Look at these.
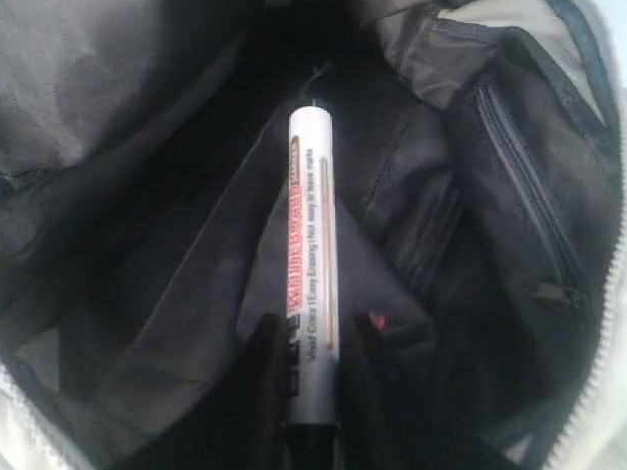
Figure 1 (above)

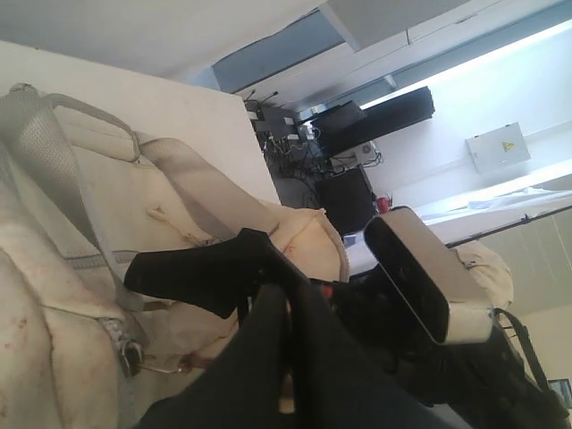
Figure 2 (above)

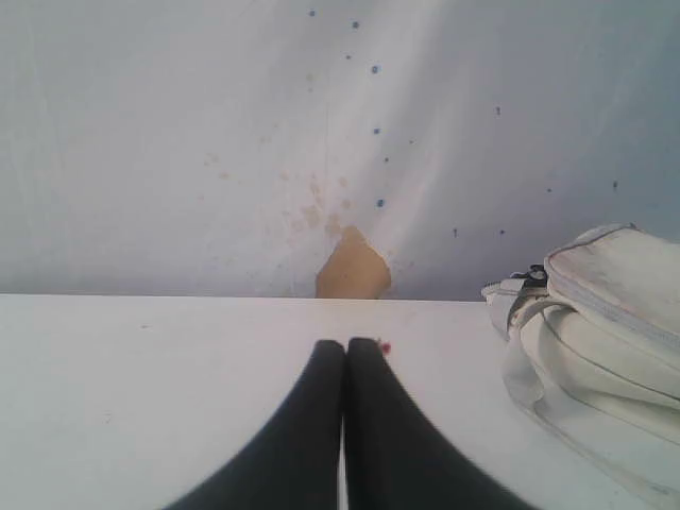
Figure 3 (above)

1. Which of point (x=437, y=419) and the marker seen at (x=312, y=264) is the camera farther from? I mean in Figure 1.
the marker seen at (x=312, y=264)
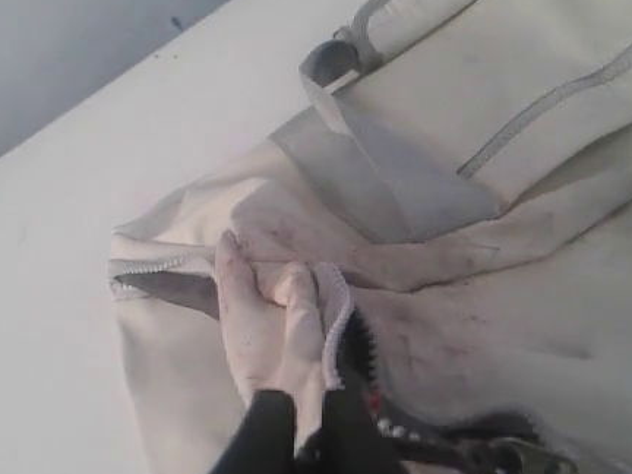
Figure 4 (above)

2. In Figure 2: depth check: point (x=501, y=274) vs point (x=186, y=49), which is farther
point (x=501, y=274)
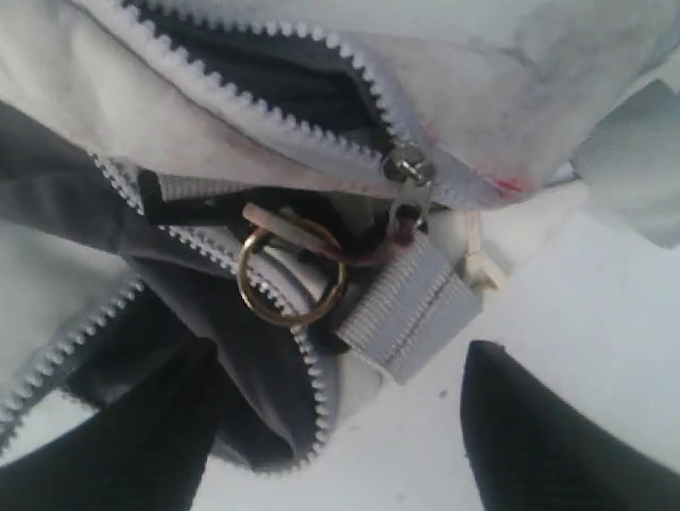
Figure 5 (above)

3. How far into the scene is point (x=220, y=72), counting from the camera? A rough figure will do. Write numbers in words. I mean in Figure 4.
fifty-one centimetres
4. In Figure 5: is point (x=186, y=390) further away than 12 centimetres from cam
no
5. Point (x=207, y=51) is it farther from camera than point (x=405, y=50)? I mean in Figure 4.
yes
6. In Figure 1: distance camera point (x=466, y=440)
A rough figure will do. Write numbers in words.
seven centimetres
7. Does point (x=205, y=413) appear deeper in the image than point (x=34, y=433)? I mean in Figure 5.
no
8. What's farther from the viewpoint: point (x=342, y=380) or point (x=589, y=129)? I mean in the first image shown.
point (x=589, y=129)
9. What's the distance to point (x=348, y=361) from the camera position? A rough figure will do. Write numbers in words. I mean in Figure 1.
ten centimetres
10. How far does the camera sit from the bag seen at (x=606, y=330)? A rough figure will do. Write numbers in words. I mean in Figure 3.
fifty centimetres
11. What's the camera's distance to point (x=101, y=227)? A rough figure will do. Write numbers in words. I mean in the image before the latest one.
forty-seven centimetres
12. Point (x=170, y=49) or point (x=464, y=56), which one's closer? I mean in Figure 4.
point (x=464, y=56)
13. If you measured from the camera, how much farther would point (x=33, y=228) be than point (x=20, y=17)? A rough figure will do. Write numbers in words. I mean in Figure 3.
twelve centimetres
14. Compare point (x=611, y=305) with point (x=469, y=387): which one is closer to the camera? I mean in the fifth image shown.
point (x=469, y=387)
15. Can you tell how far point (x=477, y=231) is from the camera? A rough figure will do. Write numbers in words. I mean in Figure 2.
two hundred seventy-nine centimetres
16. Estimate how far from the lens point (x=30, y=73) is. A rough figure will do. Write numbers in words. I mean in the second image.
thirty-six centimetres
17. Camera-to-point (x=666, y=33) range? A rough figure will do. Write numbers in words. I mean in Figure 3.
sixty-nine centimetres
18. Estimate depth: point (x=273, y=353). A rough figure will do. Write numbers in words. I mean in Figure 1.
nine centimetres
